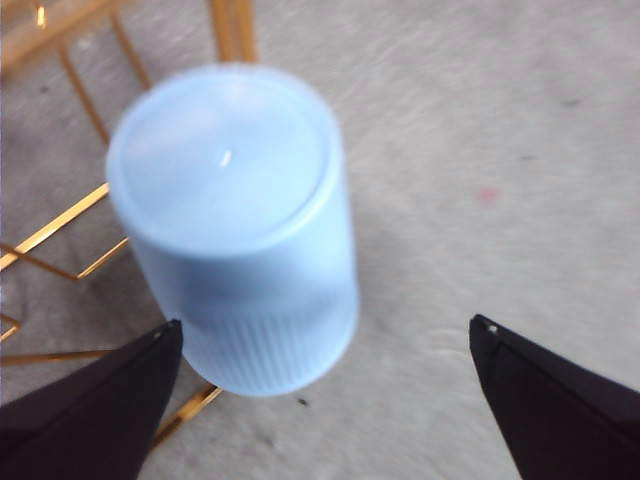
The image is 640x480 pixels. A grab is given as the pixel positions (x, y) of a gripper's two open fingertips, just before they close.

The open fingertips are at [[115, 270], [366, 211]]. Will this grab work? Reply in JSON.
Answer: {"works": true}

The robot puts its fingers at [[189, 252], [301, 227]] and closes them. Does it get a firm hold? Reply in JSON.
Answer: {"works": false, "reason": "too_narrow"}

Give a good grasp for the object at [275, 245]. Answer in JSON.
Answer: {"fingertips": [[112, 277], [373, 227]]}

